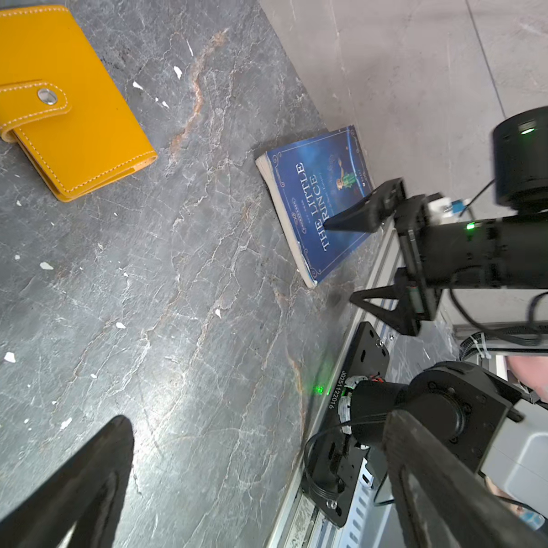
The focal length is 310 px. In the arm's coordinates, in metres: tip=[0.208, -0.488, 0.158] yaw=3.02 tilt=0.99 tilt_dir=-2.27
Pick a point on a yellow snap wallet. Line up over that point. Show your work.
Yellow snap wallet: pixel (46, 94)
Going straight down, the gripper lands at: (114, 401)
Gap right in the picture: about -0.070 m
Gap up in the picture: about 0.169 m
Picture right, in the arm's axes = (cos(yaw), sin(yaw)) = (cos(3.02), sin(3.02)) = (-0.993, 0.121)
Picture up, in the arm's axes = (-sin(yaw), cos(yaw)) = (-0.121, -0.993)
Move = gap right * picture right + gap up * picture up = -0.070 * (-0.993, 0.121) + 0.169 * (-0.121, -0.993) = (0.049, -0.176) m
Goal = tip + move = (0.208, -0.488) + (0.049, -0.176) = (0.257, -0.664) m
Distance to move = sqrt(0.049^2 + (-0.176)^2) = 0.183 m
Lined up before moving (within 0.02 m)? 0.183 >= 0.02, so no
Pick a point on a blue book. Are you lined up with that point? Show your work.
Blue book: pixel (317, 199)
Going straight down, the gripper lands at: (114, 401)
Gap right in the picture: about 0.199 m
Gap up in the picture: about 0.197 m
Picture right, in the arm's axes = (cos(yaw), sin(yaw)) = (cos(3.02), sin(3.02)) = (-0.993, 0.121)
Picture up, in the arm's axes = (-sin(yaw), cos(yaw)) = (-0.121, -0.993)
Move = gap right * picture right + gap up * picture up = 0.199 * (-0.993, 0.121) + 0.197 * (-0.121, -0.993) = (-0.221, -0.172) m
Goal = tip + move = (0.208, -0.488) + (-0.221, -0.172) = (-0.013, -0.660) m
Distance to move = sqrt((-0.221)^2 + (-0.172)^2) = 0.280 m
Lined up (within 0.02 m)? 0.280 >= 0.02, so no
